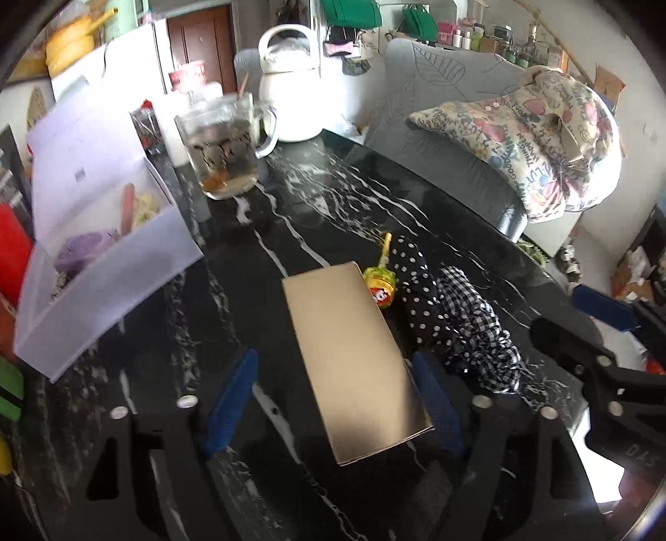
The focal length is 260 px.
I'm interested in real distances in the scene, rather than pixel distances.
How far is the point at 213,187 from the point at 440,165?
0.379 m

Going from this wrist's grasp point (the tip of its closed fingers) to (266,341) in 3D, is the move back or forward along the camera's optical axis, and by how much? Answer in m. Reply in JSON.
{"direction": "forward", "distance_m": 0.029}

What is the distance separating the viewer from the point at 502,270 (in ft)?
0.631

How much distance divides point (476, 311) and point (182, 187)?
1.189 feet

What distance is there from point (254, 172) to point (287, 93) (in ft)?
0.473

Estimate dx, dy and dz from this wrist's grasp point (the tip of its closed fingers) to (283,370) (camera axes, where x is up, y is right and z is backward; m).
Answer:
(-0.019, -0.029, -0.016)

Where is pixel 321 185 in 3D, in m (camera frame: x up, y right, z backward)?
(0.107, -0.012, -0.271)

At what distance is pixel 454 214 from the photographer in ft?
0.790

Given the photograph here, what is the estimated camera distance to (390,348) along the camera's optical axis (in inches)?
4.55

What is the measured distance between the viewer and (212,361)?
0.490ft

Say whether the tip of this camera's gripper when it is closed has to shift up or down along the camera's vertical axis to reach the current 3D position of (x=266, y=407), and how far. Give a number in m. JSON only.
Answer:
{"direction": "down", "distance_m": 0.039}

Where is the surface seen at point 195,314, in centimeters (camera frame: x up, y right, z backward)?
(-2.5, -10.2, -17.1)

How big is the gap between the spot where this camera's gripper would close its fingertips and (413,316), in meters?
0.052

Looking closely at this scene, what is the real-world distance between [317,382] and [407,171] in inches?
11.28

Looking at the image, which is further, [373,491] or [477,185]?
[477,185]

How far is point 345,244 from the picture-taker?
0.211 meters

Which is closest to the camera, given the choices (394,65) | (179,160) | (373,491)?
(373,491)

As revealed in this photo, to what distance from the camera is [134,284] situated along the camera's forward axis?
0.167m

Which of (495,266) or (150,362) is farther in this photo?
(495,266)

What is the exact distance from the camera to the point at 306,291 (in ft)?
0.444

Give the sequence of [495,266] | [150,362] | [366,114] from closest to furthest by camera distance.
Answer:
[150,362] → [495,266] → [366,114]

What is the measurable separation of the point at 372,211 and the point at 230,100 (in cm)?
21.2

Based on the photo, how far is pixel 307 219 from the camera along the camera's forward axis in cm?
23.3

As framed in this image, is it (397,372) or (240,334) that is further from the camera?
(240,334)

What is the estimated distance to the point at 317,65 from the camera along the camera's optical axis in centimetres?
27.6

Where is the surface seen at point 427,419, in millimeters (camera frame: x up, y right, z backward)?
(-59, 41, -93)

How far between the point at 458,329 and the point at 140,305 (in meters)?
0.245
